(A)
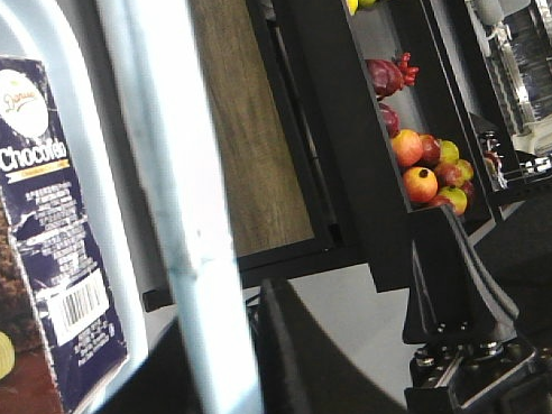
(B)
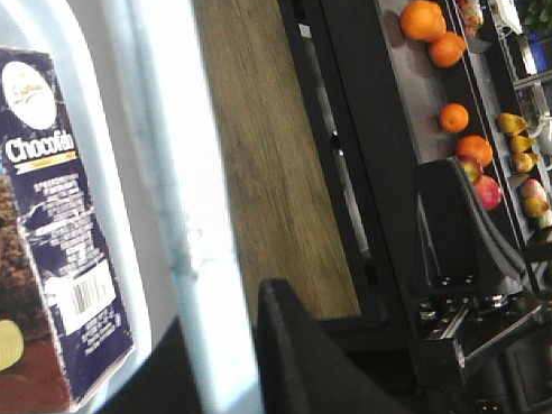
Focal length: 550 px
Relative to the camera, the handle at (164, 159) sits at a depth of 6.2 cm.
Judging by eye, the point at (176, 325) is 8.6 cm from the camera.
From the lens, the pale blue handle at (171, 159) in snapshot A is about 6.3 cm away.
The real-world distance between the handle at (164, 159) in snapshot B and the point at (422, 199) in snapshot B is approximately 27.2 cm.
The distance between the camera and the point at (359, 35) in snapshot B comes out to 102.5 cm.
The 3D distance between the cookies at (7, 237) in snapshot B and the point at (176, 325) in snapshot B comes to 10.3 cm.
